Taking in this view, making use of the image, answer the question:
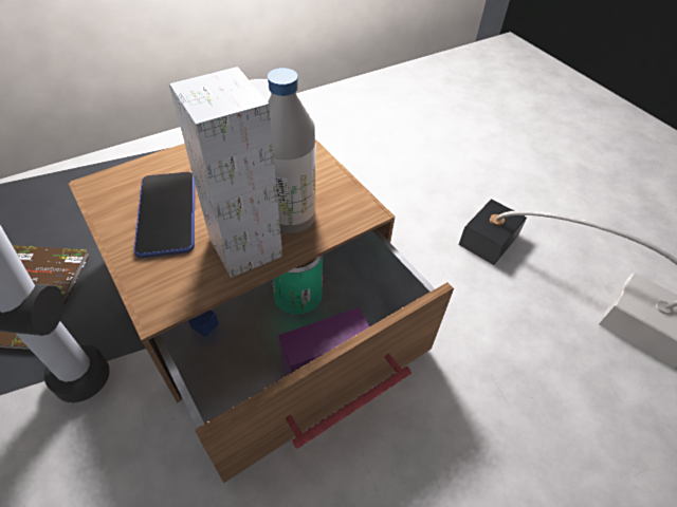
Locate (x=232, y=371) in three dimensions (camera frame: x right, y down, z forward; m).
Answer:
(-0.145, 0.161, 0.649)

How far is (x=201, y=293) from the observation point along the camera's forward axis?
0.542 metres

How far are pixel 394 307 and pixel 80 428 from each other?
0.444 m

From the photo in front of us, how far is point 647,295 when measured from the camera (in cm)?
70.0

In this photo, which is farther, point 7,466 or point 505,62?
point 505,62

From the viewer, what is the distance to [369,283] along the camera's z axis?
2.438 feet

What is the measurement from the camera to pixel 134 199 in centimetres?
63.5

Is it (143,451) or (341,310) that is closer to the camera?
(143,451)

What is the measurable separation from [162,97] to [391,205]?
60.1 centimetres

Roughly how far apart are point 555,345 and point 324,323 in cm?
34.9

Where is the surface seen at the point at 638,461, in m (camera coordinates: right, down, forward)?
(0.378, 0.262, 0.600)

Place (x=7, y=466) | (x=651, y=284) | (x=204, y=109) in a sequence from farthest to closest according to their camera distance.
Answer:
(x=651, y=284), (x=7, y=466), (x=204, y=109)

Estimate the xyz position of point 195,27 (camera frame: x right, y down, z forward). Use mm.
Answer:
(-306, -482, 1016)

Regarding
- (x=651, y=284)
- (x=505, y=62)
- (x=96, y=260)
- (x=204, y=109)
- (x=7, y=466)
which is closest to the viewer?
(x=204, y=109)

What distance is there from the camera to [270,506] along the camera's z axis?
1.814ft

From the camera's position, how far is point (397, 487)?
571 millimetres

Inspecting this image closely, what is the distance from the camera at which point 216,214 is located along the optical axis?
1.563 ft

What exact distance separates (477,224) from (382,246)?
0.219 metres

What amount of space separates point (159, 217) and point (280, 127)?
0.219m

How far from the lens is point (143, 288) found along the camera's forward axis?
0.543 m

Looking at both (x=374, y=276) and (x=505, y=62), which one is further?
(x=505, y=62)

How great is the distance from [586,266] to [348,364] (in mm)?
496

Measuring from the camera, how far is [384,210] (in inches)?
25.06
